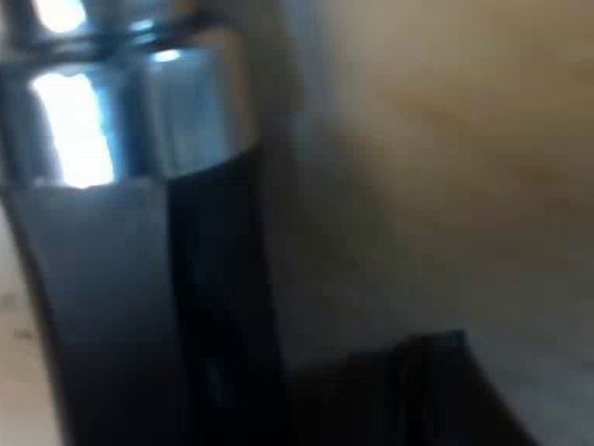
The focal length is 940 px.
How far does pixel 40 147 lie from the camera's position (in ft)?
0.261

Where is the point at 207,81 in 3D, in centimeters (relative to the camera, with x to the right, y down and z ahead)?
(-0.8, -1.2, 8.0)

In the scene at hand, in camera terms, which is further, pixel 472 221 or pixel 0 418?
pixel 0 418

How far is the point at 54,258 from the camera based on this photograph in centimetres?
8.6

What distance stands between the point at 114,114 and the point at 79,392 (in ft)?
0.095

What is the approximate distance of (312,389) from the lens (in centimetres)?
11.7

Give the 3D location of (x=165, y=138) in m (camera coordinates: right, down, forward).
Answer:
(-0.011, -0.007, 0.081)

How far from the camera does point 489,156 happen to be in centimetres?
10.0

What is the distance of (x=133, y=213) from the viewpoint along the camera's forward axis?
0.273 feet

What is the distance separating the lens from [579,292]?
0.349ft

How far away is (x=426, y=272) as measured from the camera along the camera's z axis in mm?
108

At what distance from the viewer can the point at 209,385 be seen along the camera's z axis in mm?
92

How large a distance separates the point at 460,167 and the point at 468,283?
0.015 meters

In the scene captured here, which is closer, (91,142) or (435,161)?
(91,142)

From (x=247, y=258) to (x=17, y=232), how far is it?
0.020 metres

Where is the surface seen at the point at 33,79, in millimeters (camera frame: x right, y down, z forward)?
(-21, -11, 78)

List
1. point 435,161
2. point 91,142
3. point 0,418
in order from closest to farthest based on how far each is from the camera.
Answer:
point 91,142 → point 435,161 → point 0,418

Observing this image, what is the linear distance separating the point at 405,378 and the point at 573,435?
0.024m

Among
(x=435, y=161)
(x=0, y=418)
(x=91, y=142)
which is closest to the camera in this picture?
(x=91, y=142)

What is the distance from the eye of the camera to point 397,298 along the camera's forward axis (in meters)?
0.110

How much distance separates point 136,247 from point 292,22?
29mm
